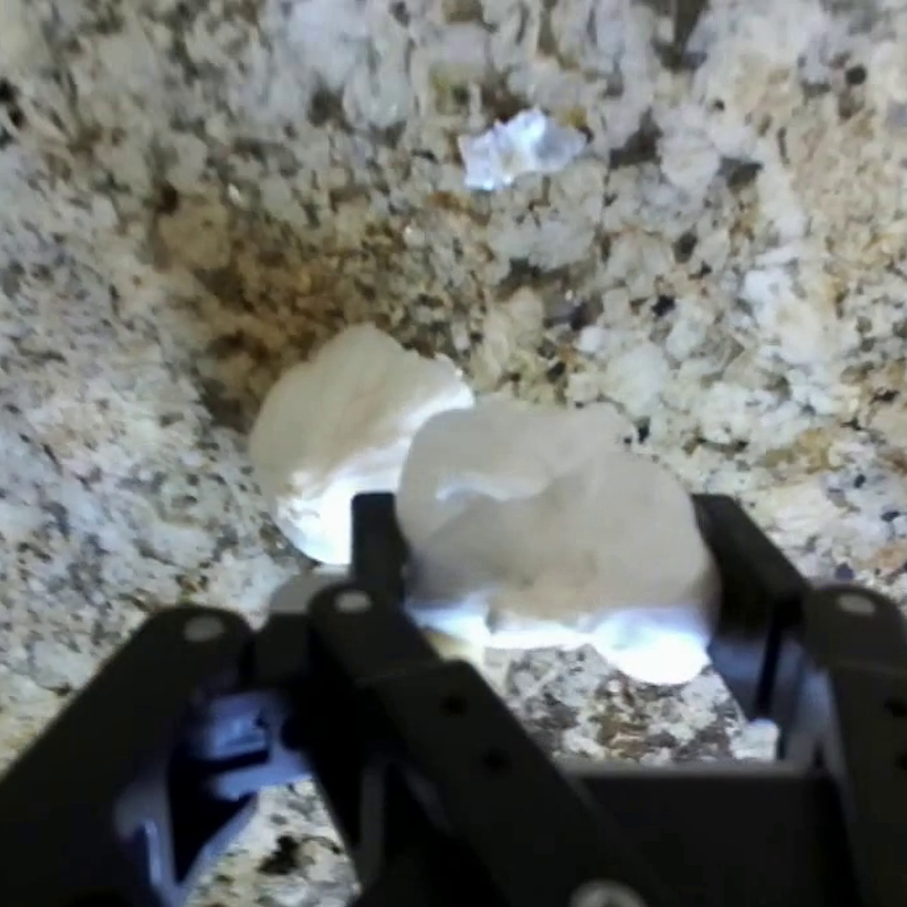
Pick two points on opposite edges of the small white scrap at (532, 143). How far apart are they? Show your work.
True span ≈ 2.7 cm
Edges: (464, 164), (575, 130)
Apparent span = √((575 − 464)² + (164 − 130)²) = 116 px
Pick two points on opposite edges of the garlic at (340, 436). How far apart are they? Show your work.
True span ≈ 5.3 cm
Edges: (274, 520), (407, 351)
Apparent span = √((407 − 274)² + (520 − 351)²) = 215 px
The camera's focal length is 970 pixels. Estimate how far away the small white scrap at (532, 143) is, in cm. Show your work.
Distance from the camera = focal length × true span / apparent span = 970 × 2.7 / 116 = 22.6 cm
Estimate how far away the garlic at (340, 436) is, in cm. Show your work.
Distance from the camera = focal length × true span / apparent span = 970 × 5.3 / 215 = 23.9 cm
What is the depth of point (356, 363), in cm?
23.5
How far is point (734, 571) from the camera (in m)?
0.14
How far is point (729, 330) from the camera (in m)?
0.25
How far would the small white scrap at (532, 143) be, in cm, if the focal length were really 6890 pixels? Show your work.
Distance from the camera = focal length × true span / apparent span = 6890 × 2.7 / 116 = 160.4 cm
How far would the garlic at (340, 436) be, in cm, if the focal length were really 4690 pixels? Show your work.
Distance from the camera = focal length × true span / apparent span = 4690 × 5.3 / 215 = 115.6 cm
